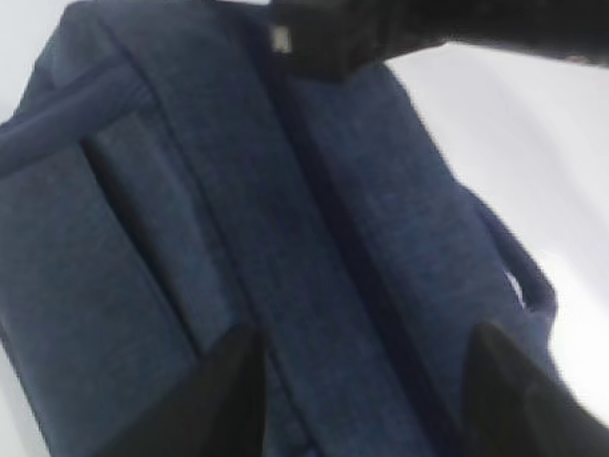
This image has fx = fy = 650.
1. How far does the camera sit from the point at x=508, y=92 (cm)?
53.5 cm
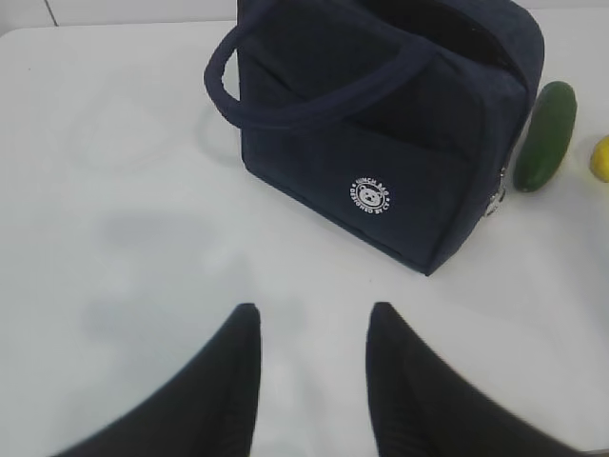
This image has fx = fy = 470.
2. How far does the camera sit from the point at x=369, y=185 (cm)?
35.3 cm
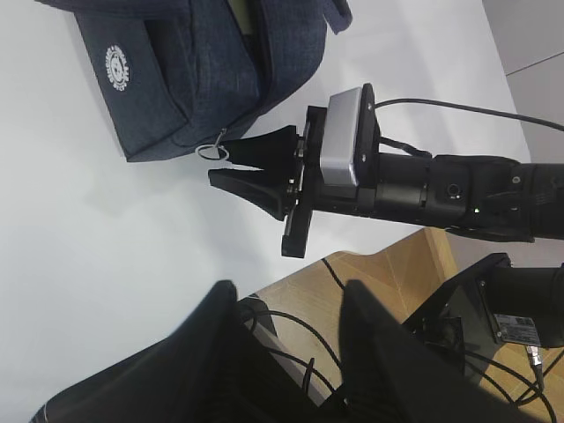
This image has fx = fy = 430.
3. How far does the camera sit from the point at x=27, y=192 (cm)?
36.0 cm
